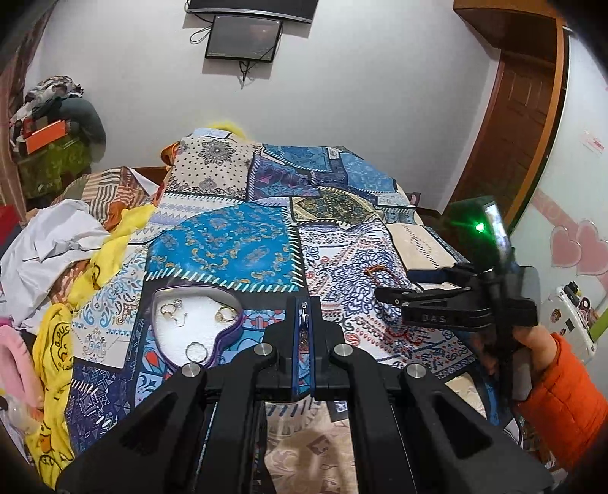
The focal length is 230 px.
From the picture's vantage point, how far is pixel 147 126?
3.584 feet

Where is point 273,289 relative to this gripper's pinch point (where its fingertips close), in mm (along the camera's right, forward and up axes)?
(-41, 168, -23)

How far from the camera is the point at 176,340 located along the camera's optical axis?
0.183 m

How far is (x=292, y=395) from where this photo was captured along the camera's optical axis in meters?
0.066

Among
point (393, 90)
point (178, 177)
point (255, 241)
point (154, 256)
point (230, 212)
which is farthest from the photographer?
point (393, 90)

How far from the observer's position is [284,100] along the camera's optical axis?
1.246 meters

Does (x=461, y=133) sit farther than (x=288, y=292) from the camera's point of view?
Yes

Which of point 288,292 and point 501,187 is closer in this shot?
point 288,292

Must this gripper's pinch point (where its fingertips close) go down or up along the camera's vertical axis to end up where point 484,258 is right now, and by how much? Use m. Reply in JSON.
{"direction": "up", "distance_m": 0.025}

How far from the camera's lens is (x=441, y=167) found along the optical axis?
1824 mm

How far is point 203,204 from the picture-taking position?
0.526 meters

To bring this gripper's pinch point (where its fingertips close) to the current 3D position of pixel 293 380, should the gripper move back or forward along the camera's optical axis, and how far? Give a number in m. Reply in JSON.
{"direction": "back", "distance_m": 0.062}

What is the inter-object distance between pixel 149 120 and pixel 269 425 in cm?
162.1

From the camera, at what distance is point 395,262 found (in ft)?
1.094

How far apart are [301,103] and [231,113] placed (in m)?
0.444

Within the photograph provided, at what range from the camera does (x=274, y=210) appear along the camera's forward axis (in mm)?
492

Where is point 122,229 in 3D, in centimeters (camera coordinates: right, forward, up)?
(-39.7, 39.6, 3.5)

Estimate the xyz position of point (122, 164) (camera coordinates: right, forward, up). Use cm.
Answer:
(-125.6, 117.8, 55.5)

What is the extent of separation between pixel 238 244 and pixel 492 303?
0.321m

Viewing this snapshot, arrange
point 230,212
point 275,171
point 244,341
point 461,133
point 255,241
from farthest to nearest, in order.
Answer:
point 461,133 → point 275,171 → point 230,212 → point 255,241 → point 244,341

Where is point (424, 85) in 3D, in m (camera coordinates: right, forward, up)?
(0.903, 1.290, 1.206)

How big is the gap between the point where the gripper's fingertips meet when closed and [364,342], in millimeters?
121

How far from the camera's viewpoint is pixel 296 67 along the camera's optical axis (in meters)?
1.115

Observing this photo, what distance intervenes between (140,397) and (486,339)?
1.009ft

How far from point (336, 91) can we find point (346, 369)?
158.8 centimetres

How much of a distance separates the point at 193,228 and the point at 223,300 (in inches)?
5.79
